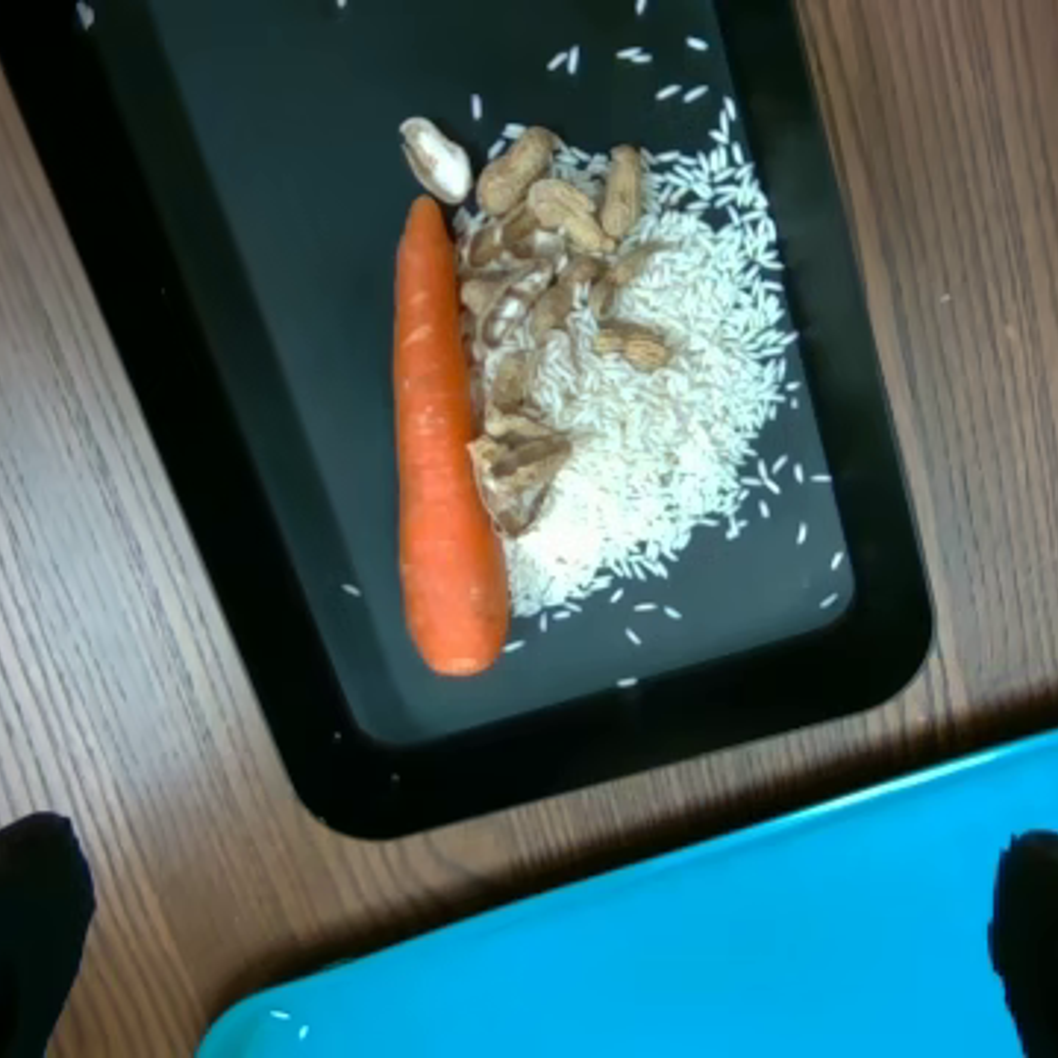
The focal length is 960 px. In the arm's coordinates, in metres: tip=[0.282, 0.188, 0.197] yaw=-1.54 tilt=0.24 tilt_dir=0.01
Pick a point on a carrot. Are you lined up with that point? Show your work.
Carrot: pixel (445, 533)
Spot straight below the gripper: (540, 514)
Offset right in the picture ≈ -0.026 m
Offset up in the picture ≈ -0.005 m
Picture right, in the arm's axes = (cos(yaw), sin(yaw)) = (cos(-1.54), sin(-1.54)) = (0.031, -1.000)
Picture up, in the arm's axes = (-sin(yaw), cos(yaw)) = (1.000, 0.031)
Move = offset right × picture right + offset up × picture up = -0.026 × (0.031, -1.000) + (-0.005) × (1.000, 0.031) = (-0.006, 0.026) m
Goal = tip + move = (0.282, 0.188) + (-0.006, 0.026) = (0.276, 0.214) m
Length of the move = √((-0.006)² + 0.026²) = 0.027 m
Lined up (within 0.02 m)? 0.027 ≥ 0.02, so no
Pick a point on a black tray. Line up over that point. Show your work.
Black tray: pixel (210, 107)
Spot straight below the gripper: (540, 514)
Offset right in the picture ≈ -0.095 m
Offset up in the picture ≈ 0.111 m
Picture right, in the arm's axes = (cos(yaw), sin(yaw)) = (cos(-1.54), sin(-1.54)) = (0.031, -1.000)
Picture up, in the arm's axes = (-sin(yaw), cos(yaw)) = (1.000, 0.031)
Move = offset right × picture right + offset up × picture up = -0.095 × (0.031, -1.000) + 0.111 × (1.000, 0.031) = (0.108, 0.098) m
Goal = tip + move = (0.282, 0.188) + (0.108, 0.098) = (0.390, 0.286) m
Length of the move = √(0.108² + 0.098²) = 0.146 m
Already lined up (within 0.02 m)? 0.146 ≥ 0.02, so no
